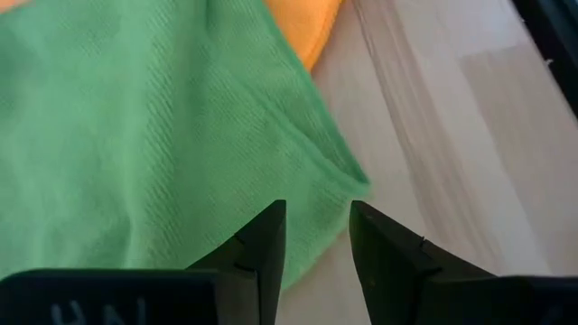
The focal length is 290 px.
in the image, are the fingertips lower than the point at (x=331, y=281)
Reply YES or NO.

NO

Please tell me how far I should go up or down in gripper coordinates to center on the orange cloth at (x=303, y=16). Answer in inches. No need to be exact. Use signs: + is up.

3

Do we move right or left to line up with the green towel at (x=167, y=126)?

left

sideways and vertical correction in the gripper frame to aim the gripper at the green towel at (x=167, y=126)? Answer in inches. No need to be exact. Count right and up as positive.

[-2, 1]

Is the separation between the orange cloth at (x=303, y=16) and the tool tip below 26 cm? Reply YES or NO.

YES

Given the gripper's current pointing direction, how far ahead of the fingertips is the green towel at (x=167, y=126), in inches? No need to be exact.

1

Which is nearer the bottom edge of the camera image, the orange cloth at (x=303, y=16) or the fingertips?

the fingertips

